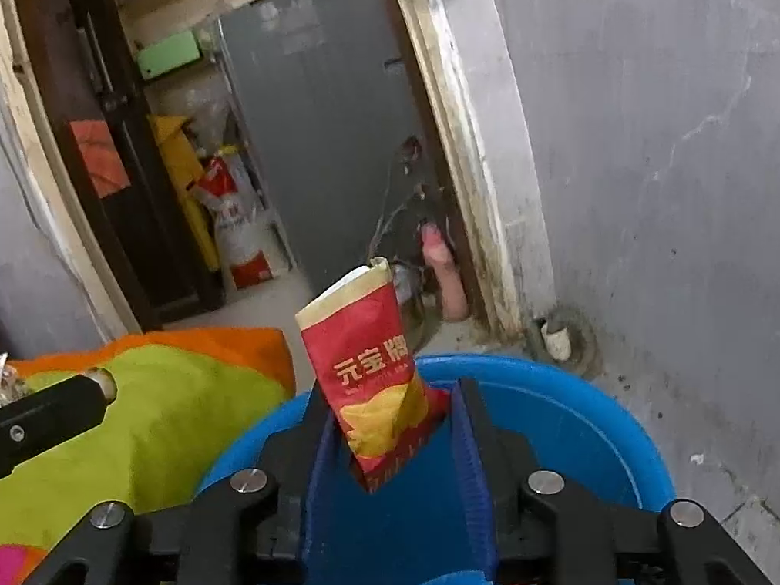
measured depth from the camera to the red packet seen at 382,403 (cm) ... 10.2
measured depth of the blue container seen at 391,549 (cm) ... 36.9
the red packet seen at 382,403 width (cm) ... 2.1
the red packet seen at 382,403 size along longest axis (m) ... 0.044
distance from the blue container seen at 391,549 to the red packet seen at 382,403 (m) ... 0.346
